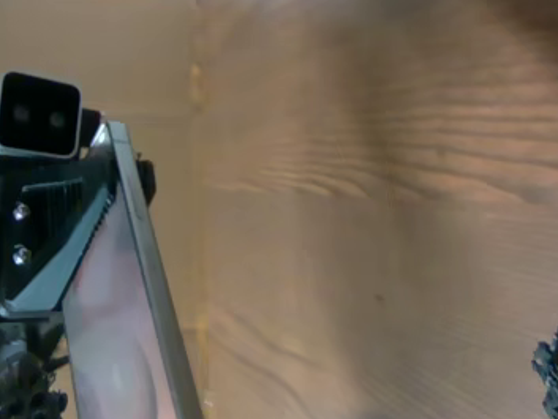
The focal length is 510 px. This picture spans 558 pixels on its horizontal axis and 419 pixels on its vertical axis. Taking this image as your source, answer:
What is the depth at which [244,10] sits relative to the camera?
2.247 ft

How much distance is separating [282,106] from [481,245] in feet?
1.058

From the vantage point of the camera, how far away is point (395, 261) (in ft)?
1.361

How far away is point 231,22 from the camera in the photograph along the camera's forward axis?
73.2cm

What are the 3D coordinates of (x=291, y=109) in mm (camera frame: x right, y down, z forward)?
(14, -112, 571)

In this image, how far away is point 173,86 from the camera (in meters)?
0.877

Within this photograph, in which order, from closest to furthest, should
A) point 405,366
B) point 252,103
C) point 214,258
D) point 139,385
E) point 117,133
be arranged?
point 139,385
point 117,133
point 405,366
point 252,103
point 214,258

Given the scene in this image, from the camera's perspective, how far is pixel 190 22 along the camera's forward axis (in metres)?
0.877

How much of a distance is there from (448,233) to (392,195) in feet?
0.218

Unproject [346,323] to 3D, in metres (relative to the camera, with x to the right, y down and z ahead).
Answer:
(0.064, 0.107, 0.490)

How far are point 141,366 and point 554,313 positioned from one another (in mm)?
230

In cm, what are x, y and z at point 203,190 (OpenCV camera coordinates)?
(-13.2, -3.4, 89.5)

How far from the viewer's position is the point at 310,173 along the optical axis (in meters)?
0.540

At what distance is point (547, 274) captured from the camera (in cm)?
29.0

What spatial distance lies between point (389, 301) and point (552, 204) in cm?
17.4

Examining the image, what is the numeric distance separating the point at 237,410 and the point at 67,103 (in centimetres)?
63.0

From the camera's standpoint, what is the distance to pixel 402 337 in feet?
1.359

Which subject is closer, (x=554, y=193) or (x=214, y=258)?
(x=554, y=193)

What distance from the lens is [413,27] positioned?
0.378 metres

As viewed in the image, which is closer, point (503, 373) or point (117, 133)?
point (117, 133)

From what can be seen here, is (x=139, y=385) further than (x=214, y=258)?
No

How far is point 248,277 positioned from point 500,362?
1.412 ft

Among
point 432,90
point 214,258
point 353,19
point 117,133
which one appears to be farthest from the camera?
point 214,258
